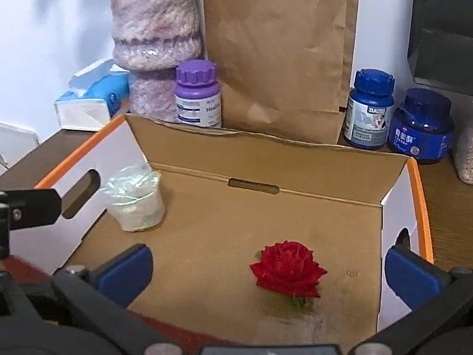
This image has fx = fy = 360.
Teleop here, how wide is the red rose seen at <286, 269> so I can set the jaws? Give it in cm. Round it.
5 cm
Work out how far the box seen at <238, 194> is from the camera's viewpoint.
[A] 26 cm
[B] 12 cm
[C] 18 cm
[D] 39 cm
[D] 39 cm
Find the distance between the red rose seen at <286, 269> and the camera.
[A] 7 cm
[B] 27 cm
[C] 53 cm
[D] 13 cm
[B] 27 cm
